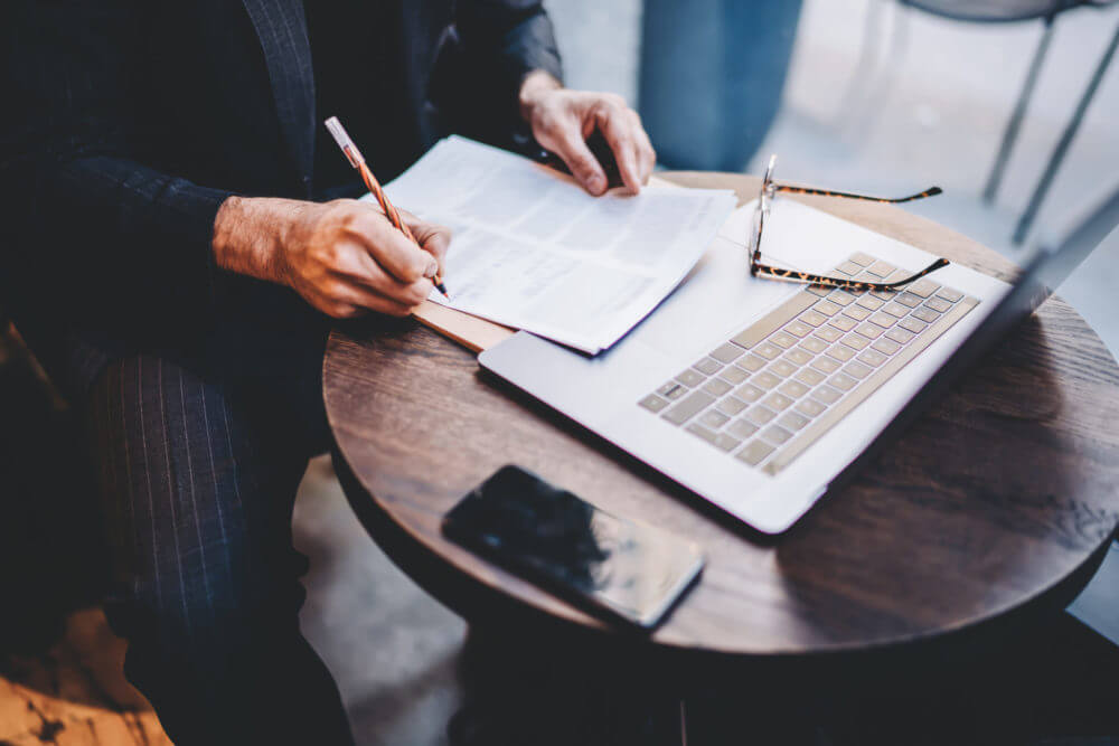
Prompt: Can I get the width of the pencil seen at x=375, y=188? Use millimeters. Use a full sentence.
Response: Side to side, the width of the pencil seen at x=375, y=188 is about 8 mm.

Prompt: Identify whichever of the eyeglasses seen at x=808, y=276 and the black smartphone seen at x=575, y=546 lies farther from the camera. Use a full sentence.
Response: Of the eyeglasses seen at x=808, y=276 and the black smartphone seen at x=575, y=546, the camera is farther from the eyeglasses.

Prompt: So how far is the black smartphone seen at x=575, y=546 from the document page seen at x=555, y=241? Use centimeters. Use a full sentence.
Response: The distance separating the black smartphone seen at x=575, y=546 and the document page seen at x=555, y=241 is roughly 27.7 cm.

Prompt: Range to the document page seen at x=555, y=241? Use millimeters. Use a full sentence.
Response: Measured from the camera, the document page seen at x=555, y=241 is 590 mm away.

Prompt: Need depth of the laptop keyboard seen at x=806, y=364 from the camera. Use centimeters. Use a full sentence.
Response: Relative to the camera, the laptop keyboard seen at x=806, y=364 sits at a depth of 48.0 cm.

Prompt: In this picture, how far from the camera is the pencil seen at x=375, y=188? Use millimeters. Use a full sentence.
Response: The estimated depth of the pencil seen at x=375, y=188 from the camera is 526 mm.

